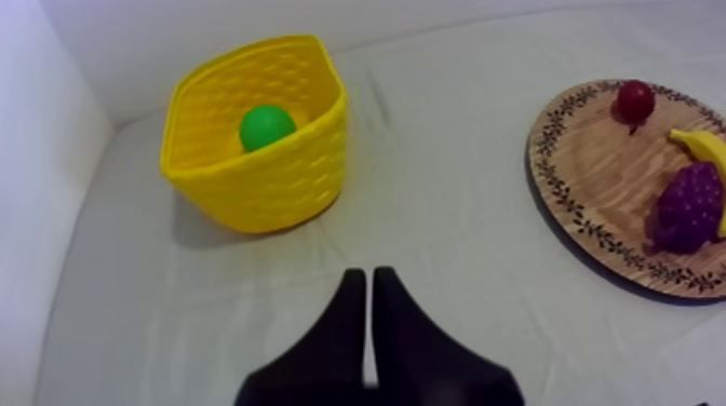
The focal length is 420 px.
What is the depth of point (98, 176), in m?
0.593
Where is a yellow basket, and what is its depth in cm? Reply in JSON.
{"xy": [271, 184], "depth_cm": 37.2}
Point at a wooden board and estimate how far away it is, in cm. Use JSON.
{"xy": [589, 162], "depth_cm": 41.1}
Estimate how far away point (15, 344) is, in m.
0.348
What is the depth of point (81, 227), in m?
0.521
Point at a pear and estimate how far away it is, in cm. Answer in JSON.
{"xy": [266, 126], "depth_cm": 46.2}
